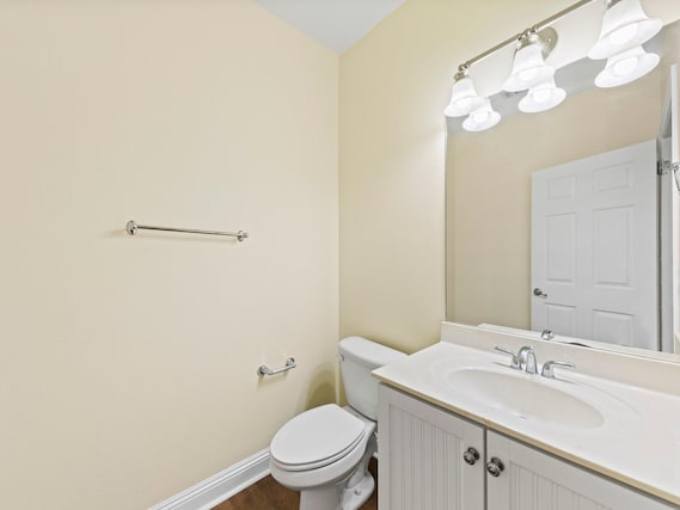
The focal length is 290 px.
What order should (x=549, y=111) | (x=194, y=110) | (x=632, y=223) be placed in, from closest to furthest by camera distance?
(x=632, y=223) → (x=549, y=111) → (x=194, y=110)

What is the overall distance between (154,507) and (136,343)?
70 cm

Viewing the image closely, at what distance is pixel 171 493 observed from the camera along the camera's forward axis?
1.29 m

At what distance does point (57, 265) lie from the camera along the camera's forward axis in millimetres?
1040

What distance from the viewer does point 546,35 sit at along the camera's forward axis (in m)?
1.07

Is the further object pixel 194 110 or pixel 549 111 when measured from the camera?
pixel 194 110

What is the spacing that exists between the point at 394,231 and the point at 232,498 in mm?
1546

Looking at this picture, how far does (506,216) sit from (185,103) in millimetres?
1472

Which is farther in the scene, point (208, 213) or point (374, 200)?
point (374, 200)

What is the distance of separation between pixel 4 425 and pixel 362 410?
1318 mm

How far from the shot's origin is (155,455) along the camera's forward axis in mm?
1255

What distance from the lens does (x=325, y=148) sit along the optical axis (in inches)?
73.9

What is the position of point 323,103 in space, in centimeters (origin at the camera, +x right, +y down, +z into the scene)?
(-10, -96, 187)

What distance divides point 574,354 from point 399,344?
30.0 inches

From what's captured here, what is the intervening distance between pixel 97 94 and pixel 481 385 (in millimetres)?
1757

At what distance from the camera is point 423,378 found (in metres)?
0.98

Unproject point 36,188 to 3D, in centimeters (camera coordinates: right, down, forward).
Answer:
(-102, -22, 100)

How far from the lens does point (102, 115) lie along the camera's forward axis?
44.0 inches

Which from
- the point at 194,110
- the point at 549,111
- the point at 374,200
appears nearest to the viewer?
the point at 549,111

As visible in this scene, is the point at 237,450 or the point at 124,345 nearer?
the point at 124,345

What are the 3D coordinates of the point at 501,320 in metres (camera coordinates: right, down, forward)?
(0.67, 0.27, 1.21)

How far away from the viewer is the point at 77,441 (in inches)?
42.8

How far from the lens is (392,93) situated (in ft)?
5.25
